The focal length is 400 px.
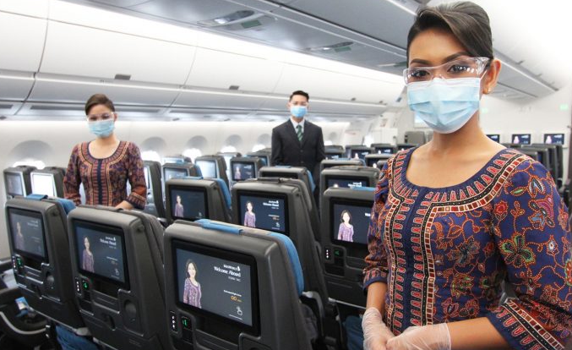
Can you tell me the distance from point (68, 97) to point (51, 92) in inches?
10.7

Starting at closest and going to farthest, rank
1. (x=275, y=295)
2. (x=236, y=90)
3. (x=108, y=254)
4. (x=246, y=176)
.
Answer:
(x=275, y=295) → (x=108, y=254) → (x=246, y=176) → (x=236, y=90)

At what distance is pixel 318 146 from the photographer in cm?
516

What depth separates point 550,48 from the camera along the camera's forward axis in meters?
5.99

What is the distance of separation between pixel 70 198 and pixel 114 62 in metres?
2.54

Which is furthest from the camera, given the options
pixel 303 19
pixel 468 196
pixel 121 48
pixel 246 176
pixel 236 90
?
pixel 236 90

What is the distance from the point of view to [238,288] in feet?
4.88

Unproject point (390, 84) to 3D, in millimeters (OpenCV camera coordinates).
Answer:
(3261, -2800, 12402)

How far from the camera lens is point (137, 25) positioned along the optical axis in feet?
17.4

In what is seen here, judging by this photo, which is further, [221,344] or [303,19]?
[303,19]

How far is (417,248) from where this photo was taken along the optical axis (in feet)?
3.68

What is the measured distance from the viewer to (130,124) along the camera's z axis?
7860mm

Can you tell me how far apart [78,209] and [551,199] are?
2.03 meters

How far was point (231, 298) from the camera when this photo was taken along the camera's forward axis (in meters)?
1.52

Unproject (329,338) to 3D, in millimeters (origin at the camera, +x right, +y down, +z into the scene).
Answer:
(298, 1106, 2694)

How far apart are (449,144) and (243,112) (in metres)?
7.68

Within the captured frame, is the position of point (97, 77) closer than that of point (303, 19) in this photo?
No

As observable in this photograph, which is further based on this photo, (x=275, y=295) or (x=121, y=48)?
(x=121, y=48)

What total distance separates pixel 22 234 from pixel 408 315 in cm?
236

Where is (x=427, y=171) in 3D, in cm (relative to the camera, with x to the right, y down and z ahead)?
(43, -1, 121)

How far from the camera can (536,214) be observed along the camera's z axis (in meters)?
0.95

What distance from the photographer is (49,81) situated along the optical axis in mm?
4813

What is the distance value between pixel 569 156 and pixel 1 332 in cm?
1477
